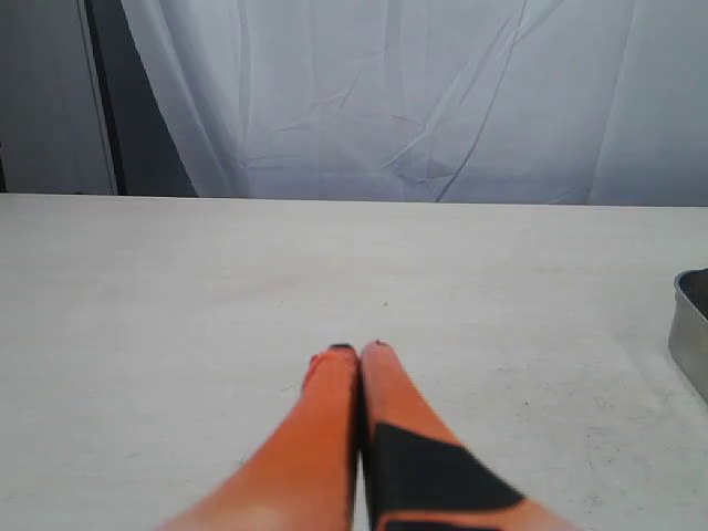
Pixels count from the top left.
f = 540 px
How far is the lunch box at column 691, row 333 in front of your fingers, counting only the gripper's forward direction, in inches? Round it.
That'd be 10 in.
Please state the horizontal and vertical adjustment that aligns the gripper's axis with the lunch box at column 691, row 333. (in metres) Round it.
To line the gripper up with the lunch box at column 691, row 333 in its own frame, it should move 0.25 m to the right and 0.14 m down.
